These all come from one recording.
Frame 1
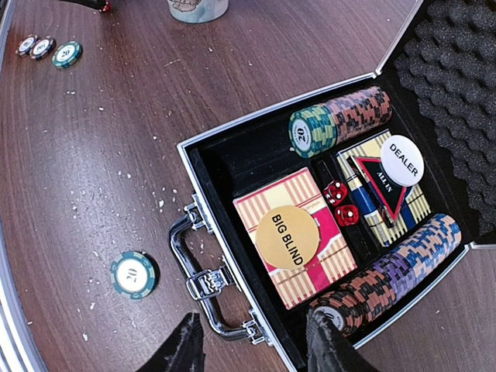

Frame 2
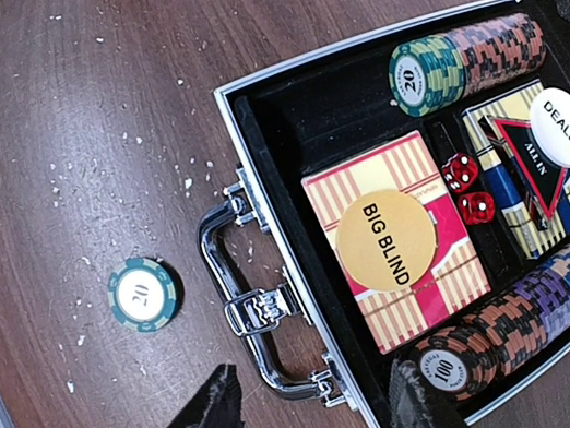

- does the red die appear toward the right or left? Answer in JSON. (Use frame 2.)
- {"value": "right"}
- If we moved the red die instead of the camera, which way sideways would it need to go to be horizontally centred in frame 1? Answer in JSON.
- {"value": "left"}
